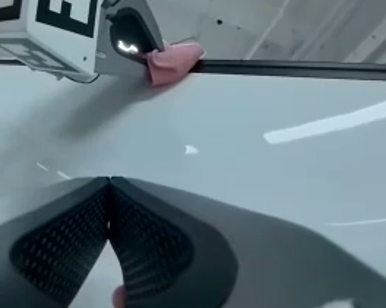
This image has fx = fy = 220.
> Find the distance between the cloth at (171, 62) and the camera.
22.9 cm.
> What is the direct line distance between the cloth at (171, 62) and pixel (278, 141)?
13.1 cm.
> Need depth of pixel (301, 158) from the camera.
18.8 cm.
> What is the depth separation between pixel (82, 19) and pixel (278, 141), the farther of the two?
9.6 cm.
> Please compute the straight-line distance between pixel (301, 158) and pixel (82, 19).
19.1 cm.
> Camera distance of pixel (180, 57)?
23.0 cm.
